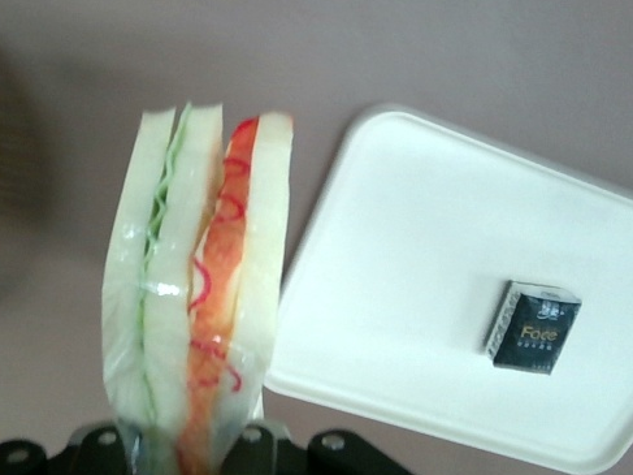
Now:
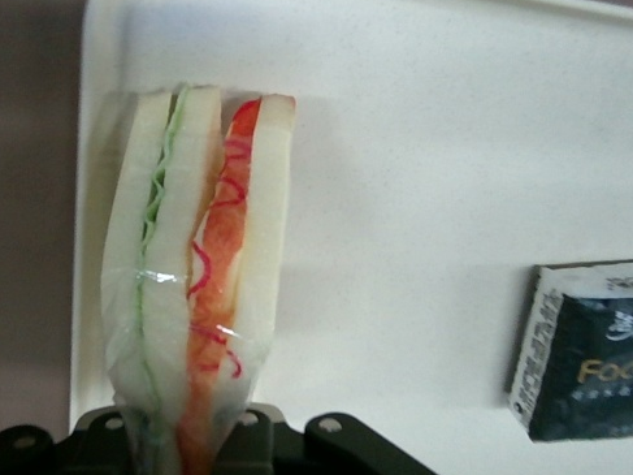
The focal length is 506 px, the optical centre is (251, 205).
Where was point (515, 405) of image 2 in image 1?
[488, 350]
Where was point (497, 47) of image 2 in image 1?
[511, 176]
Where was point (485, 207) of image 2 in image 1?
[492, 247]
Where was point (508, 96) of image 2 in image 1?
[512, 198]
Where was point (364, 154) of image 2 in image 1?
[443, 211]
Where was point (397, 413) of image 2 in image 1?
[426, 345]
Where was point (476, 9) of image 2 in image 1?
[505, 159]
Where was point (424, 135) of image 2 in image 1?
[471, 208]
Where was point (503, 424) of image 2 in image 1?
[478, 364]
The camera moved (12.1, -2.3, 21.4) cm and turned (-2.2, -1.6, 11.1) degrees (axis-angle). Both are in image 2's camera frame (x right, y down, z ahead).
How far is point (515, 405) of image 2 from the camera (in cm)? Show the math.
Match in image 1: (488, 350)
Lens distortion: small
Without the rotation = (488, 350) rotated by (2.2, 1.6, -11.1) degrees = (525, 281)
Disparity in y = 281 − 405 = -124 px
Pixels from centre = 281 − 205 = 76 px
Depth = (focal length × move down − pixels from centre × move ahead) ÷ disparity = (506 × (-2.3) − 76 × 21.4) ÷ (-124) = (-1163.8 − 1626.4) ÷ (-124) = -2790.2 ÷ (-124) = 22.5 cm
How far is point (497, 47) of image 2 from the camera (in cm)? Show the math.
Match in image 1: (511, 176)
Lens distortion: small
Without the rotation = (511, 176) rotated by (2.2, 1.6, -11.1) degrees = (518, 104)
Disparity in y = 104 − 47 = 57 px
Pixels from centre = 104 − 205 = -101 px
Depth = (focal length × move down − pixels from centre × move ahead) ÷ disparity = (506 × (-2.3) − (-101) × 21.4) ÷ 57 = (-1163.8 − (-2161.4)) ÷ 57 = 997.6 ÷ 57 = 17.5 cm
